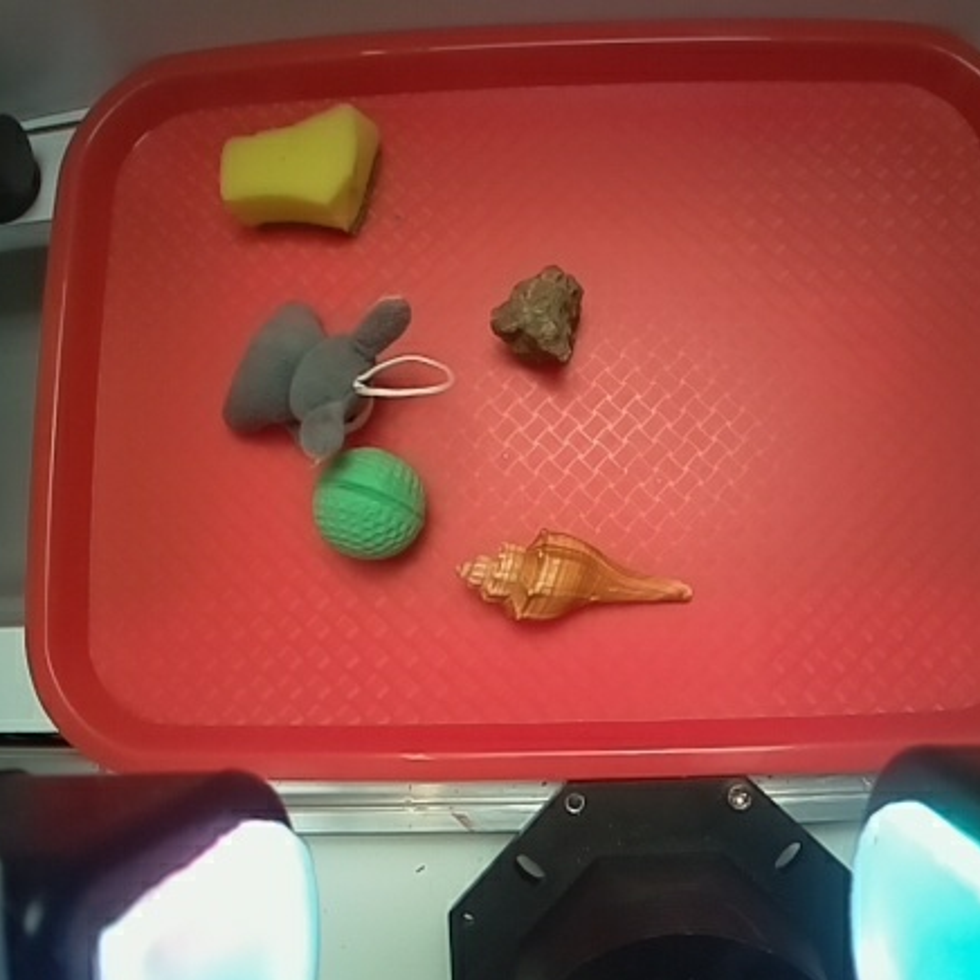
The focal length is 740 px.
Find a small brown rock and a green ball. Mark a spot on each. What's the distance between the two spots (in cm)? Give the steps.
Small brown rock: at (540, 313), depth ≈ 26.5 cm
Green ball: at (369, 502), depth ≈ 25.8 cm
Offset in the image plane ≈ 9.0 cm
Depth offset = 26.5 - 25.8 = 0.7 cm
Total distance = √(offset in the image plane² + depth offset²) = √(9.0² + 0.7²) = 9.0 cm
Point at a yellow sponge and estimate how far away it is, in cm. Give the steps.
Position in the image: (300, 174)
Edges: (220, 159), (373, 170)
Span in pixels = √((373 - 220)² + (170 - 159)²) = 153 px
True span ≈ 5.8 cm
Depth = focal length × true span / span in pixels = 740 × 5.8 / 153 = 28.1 cm
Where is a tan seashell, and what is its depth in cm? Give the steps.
Position in the image: (563, 581)
Edges: (568, 536), (579, 610)
Span in pixels = √((579 - 568)² + (610 - 536)²) = 75 px
True span ≈ 2.7 cm
Depth = focal length × true span / span in pixels = 740 × 2.7 / 75 = 26.6 cm
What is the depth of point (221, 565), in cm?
29.2
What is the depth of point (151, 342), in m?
0.300
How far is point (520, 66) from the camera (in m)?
0.299
